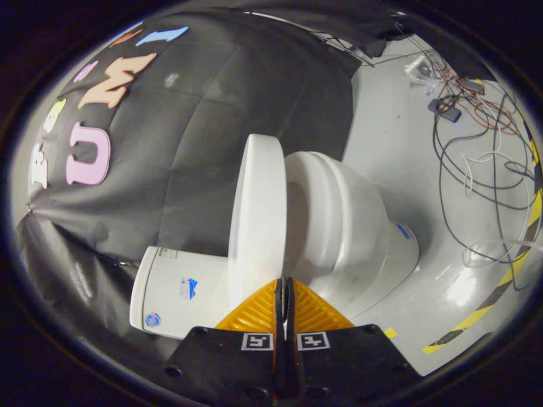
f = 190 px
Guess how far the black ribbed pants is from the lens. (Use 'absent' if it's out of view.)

absent

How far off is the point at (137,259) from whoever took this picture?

About 65.8 cm.

